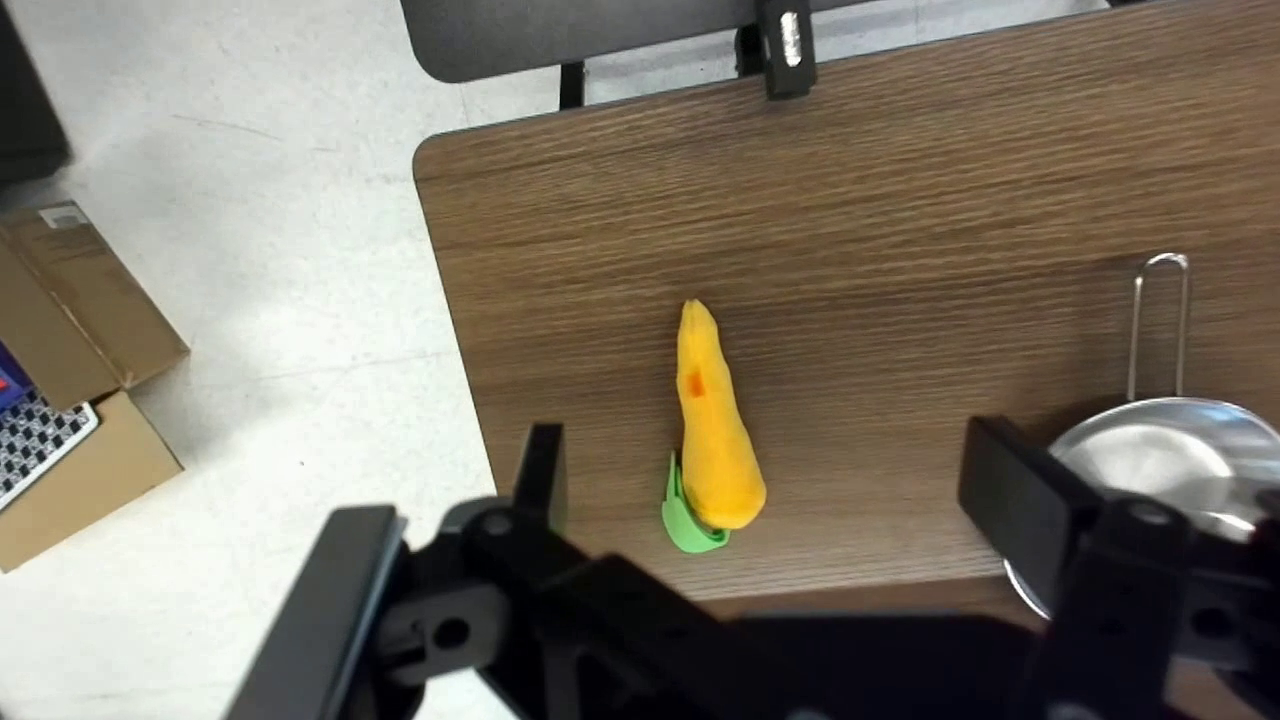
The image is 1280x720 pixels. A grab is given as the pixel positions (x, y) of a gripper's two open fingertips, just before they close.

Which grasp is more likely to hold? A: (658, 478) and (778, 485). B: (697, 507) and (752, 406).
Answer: A

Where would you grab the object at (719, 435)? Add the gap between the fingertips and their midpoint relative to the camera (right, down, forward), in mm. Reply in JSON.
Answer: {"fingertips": [[659, 448], [788, 469]], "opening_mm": 62, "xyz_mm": [39, 46, 348]}

